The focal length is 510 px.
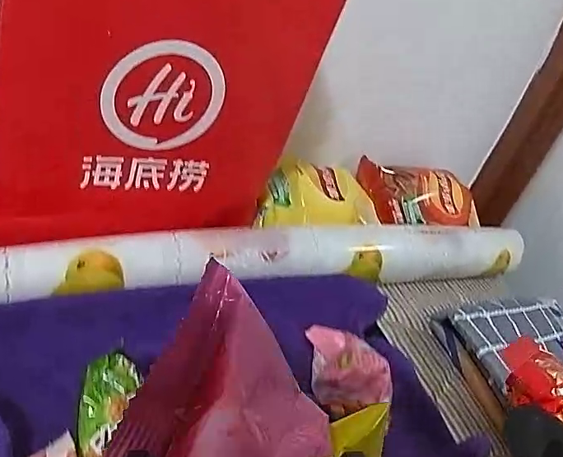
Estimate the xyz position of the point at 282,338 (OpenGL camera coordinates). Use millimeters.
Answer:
(1, -87, -396)

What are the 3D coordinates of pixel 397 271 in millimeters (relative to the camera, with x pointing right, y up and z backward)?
(117, -41, -500)

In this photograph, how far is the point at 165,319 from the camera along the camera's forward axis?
1.163 ft

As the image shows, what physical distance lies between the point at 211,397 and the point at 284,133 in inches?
12.42

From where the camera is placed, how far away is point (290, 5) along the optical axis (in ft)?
1.058

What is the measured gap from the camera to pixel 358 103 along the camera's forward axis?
58.8cm

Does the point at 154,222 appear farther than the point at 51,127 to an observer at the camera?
Yes

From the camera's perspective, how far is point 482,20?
0.581 meters

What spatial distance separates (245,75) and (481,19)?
0.400m

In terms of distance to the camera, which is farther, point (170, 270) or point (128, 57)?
point (170, 270)

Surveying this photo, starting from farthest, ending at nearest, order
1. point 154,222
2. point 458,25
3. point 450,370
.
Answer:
1. point 458,25
2. point 450,370
3. point 154,222

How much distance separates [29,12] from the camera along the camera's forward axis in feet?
0.812

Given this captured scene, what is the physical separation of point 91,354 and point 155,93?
182mm

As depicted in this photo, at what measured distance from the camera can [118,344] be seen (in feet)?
1.089

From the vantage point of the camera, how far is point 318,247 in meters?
0.433

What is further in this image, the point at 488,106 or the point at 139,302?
the point at 488,106

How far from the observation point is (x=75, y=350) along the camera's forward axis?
0.312 metres

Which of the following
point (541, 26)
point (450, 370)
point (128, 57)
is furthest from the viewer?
point (541, 26)

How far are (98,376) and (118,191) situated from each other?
15.2cm

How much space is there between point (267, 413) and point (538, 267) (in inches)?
29.66

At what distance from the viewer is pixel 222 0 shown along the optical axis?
0.982 ft

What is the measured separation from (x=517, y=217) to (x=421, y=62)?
333 mm

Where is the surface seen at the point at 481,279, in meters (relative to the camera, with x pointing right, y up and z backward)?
(0.262, -0.058, -0.627)
